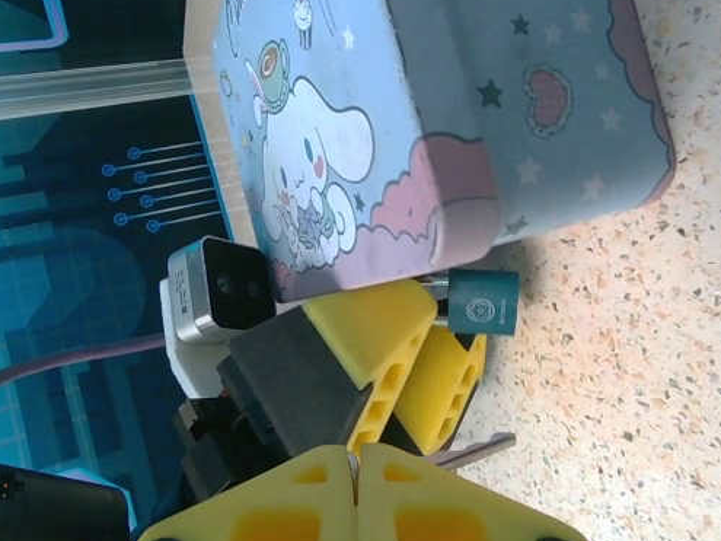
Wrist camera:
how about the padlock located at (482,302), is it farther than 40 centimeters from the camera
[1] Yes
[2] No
2
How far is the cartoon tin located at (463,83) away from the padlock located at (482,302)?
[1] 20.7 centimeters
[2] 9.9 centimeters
2
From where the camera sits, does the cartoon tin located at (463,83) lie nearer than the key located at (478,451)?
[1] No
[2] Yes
2
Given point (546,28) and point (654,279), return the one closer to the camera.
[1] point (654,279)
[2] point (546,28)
2
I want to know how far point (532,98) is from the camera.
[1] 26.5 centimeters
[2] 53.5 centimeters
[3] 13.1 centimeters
3
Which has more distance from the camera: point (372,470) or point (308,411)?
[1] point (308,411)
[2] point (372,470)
1
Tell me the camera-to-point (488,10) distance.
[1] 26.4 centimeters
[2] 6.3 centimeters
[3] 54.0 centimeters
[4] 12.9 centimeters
4
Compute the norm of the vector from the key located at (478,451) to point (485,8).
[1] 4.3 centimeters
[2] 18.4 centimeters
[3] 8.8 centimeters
2
